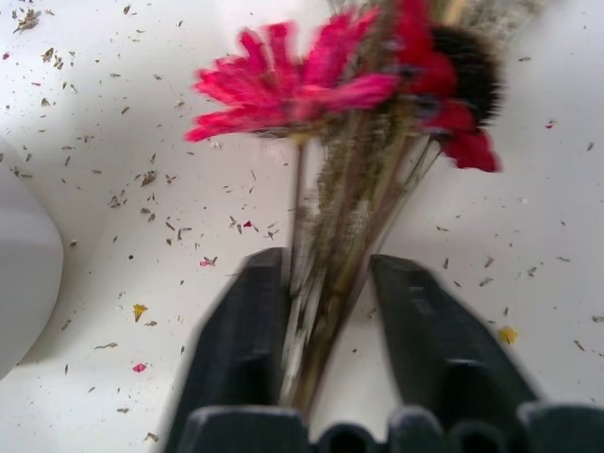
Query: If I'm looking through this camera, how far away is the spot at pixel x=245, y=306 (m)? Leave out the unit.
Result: 0.072
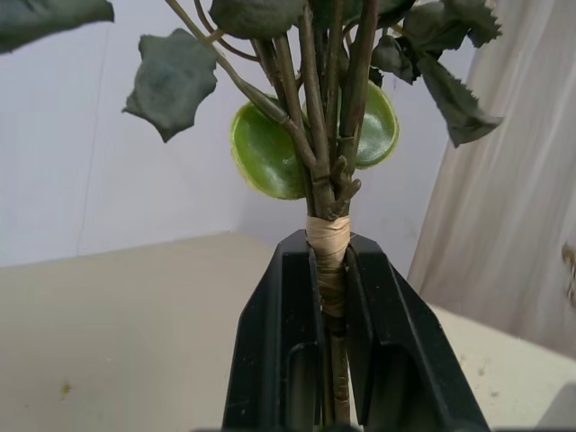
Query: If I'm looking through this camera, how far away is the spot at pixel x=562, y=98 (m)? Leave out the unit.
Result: 1.071
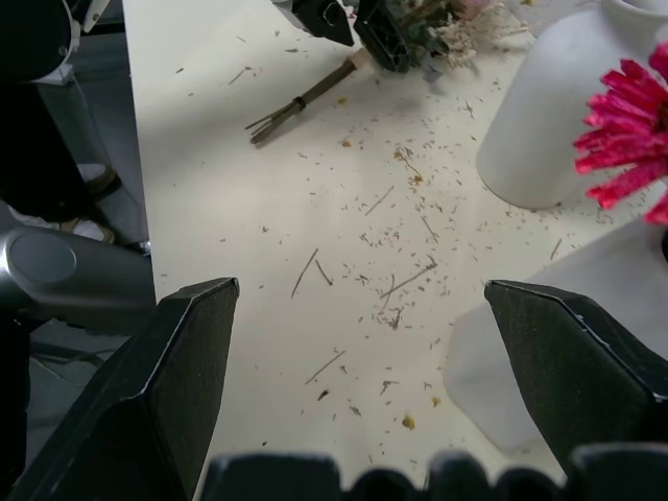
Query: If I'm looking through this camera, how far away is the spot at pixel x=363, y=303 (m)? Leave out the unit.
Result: 0.252
